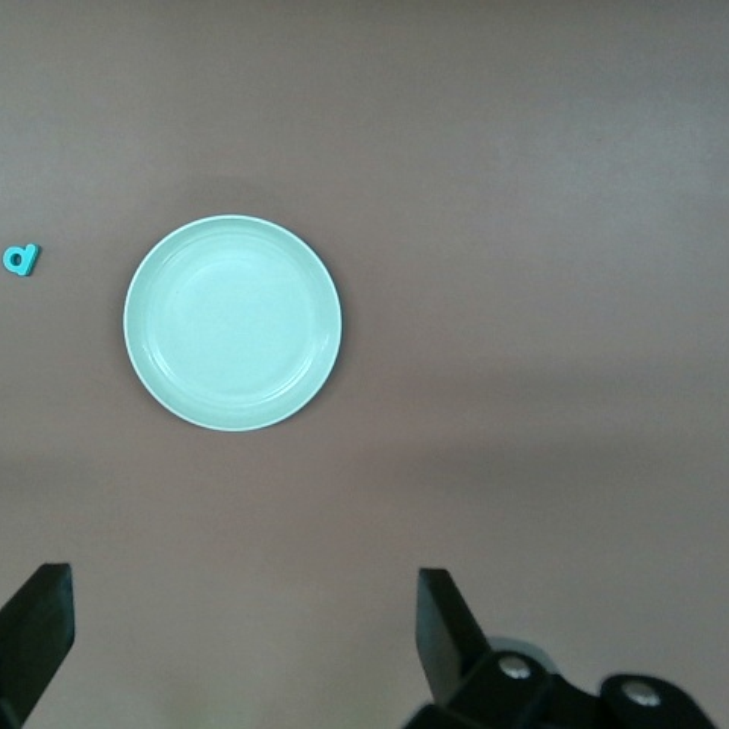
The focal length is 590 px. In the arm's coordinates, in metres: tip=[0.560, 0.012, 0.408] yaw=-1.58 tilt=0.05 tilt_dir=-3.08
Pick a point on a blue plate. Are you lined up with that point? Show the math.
Blue plate: at (233, 322)
Going straight down, the gripper lands at: (272, 357)
Error right in the picture ≈ -0.036 m
Error up in the picture ≈ 0.034 m
Picture right, in the arm's axes = (cos(yaw), sin(yaw)) = (cos(-1.58), sin(-1.58)) = (-0.009, -1.000)
Picture up, in the arm's axes = (-sin(yaw), cos(yaw)) = (1.000, -0.009)
Move = error right × picture right + error up × picture up = -0.036 × (-0.009, -1.000) + 0.034 × (1.000, -0.009) = (0.034, 0.036) m
Goal = tip + move = (0.560, 0.012) + (0.034, 0.036) = (0.594, 0.048) m
Distance to move = √(0.034² + 0.036²) = 0.050 m
Lined up (within 0.02 m)? 0.050 ≥ 0.02, so no
